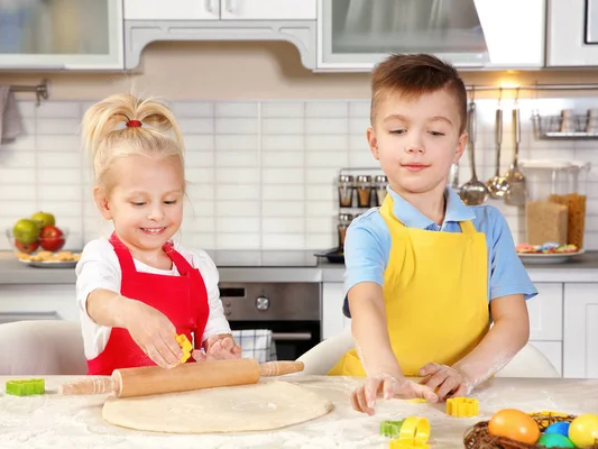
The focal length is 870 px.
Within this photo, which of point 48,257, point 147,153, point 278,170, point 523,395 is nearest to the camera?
point 523,395

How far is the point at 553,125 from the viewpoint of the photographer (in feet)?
9.83

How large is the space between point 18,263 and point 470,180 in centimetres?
152

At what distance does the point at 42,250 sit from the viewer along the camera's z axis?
281 centimetres

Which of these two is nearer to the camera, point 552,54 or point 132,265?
point 132,265

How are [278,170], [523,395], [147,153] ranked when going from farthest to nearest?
[278,170] → [147,153] → [523,395]

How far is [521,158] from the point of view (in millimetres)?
3041

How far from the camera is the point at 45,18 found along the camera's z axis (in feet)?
9.01

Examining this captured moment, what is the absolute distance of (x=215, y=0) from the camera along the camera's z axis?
2669mm

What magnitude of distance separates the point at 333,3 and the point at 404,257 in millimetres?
1506

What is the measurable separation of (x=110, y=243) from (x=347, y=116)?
1696 mm

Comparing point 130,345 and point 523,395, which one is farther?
point 130,345

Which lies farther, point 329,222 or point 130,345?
point 329,222

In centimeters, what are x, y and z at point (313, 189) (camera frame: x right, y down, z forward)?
(5, -13, 307)

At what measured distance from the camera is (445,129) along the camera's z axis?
1.35 m

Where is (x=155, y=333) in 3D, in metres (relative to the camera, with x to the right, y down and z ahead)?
(-0.18, 0.14, 1.09)

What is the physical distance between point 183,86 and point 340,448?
2284 mm

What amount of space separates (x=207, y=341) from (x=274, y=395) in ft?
1.24

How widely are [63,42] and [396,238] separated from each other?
5.66 feet

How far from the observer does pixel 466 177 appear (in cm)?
305

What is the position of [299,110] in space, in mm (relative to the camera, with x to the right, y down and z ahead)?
(0, -402, 3053)

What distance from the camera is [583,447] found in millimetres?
798

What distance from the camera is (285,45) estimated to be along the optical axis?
3.05 metres
